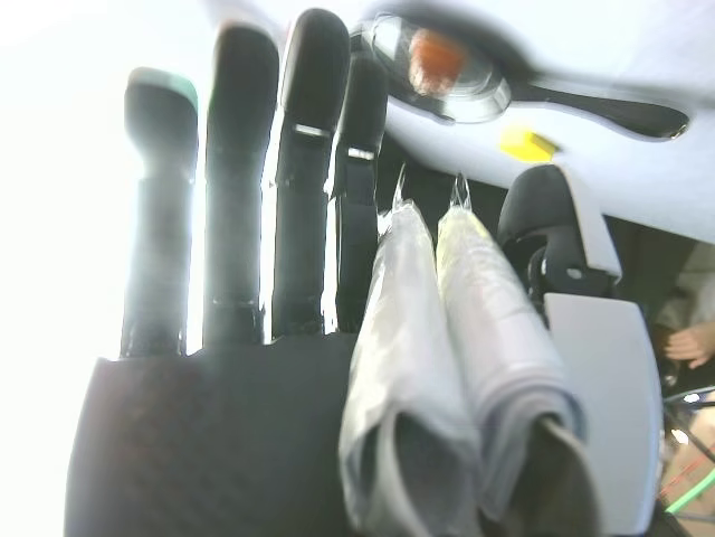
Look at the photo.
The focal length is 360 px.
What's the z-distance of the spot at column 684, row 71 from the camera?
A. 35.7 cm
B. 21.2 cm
B. 21.2 cm
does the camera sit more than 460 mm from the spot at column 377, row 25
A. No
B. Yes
A. No
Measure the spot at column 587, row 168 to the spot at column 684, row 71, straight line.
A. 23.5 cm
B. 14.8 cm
A. 23.5 cm
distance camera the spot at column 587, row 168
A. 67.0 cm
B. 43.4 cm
B. 43.4 cm
